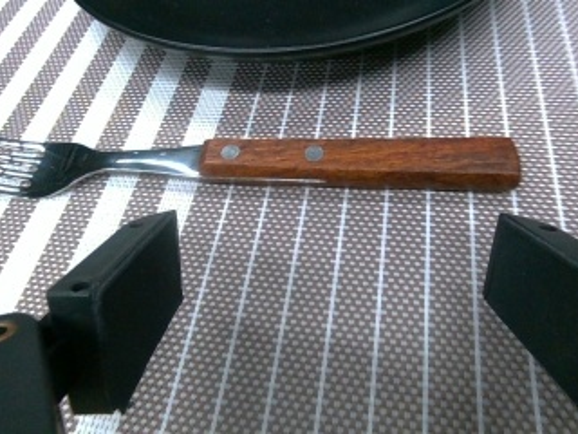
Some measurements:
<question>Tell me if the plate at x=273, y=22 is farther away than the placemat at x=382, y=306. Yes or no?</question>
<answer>Yes</answer>
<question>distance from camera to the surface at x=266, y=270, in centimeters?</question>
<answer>Around 11.7 cm.</answer>
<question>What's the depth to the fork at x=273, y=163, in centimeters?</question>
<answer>12.6 cm, roughly.</answer>
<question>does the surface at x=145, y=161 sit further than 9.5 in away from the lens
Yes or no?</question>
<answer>No</answer>
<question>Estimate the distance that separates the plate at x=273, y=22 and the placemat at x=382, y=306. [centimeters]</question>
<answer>11.8 cm or so.</answer>
